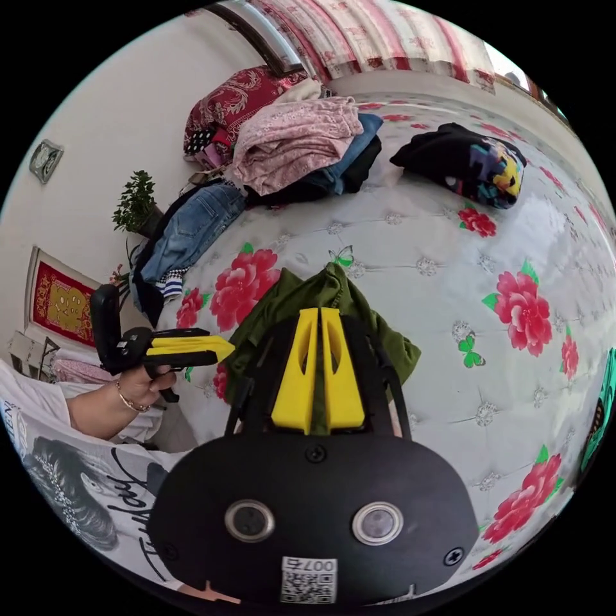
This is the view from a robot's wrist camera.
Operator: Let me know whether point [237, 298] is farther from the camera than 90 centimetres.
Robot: No.
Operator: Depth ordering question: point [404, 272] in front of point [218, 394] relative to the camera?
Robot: Yes.
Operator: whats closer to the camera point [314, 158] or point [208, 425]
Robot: Point [314, 158].
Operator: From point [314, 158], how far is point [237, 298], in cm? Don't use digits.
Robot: Thirty-seven centimetres.
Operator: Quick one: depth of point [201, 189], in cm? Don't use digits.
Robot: Sixty centimetres.
